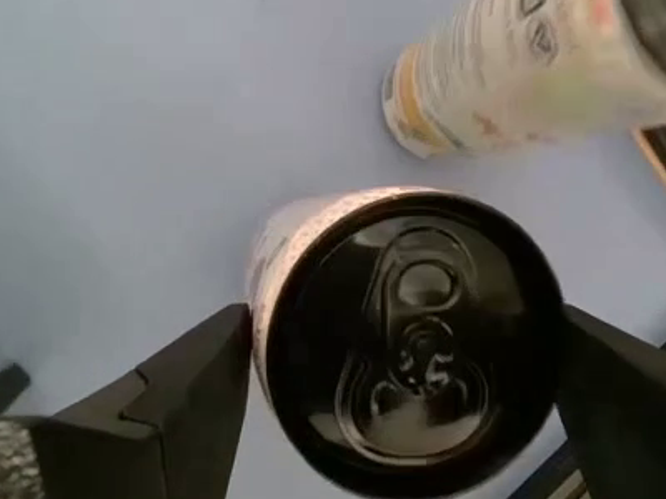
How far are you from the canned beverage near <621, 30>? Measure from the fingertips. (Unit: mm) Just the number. 71
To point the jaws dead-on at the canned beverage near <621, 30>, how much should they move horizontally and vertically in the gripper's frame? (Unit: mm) right 40 / up 57
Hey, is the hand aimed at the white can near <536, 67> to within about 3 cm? no
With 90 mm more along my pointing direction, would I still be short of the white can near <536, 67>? no
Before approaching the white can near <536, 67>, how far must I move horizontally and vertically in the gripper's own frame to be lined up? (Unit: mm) right 32 / up 49
